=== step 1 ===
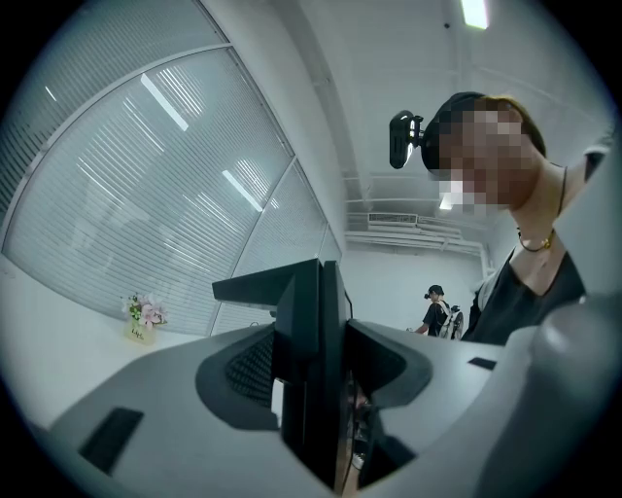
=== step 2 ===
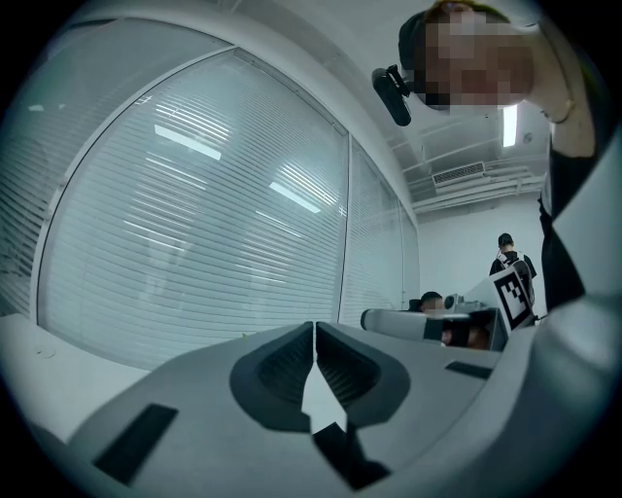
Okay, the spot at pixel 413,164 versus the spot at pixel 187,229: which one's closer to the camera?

The spot at pixel 187,229

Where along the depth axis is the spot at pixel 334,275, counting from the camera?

Around 0.70 m

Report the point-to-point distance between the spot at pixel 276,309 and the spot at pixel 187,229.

Around 0.38 m

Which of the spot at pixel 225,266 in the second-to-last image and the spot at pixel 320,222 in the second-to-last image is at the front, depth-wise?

The spot at pixel 225,266 in the second-to-last image

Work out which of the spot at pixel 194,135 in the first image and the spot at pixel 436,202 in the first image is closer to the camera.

The spot at pixel 194,135 in the first image

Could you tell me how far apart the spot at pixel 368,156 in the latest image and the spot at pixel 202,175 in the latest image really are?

Around 1.36 m

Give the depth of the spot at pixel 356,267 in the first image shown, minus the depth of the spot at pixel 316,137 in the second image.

2.08 m

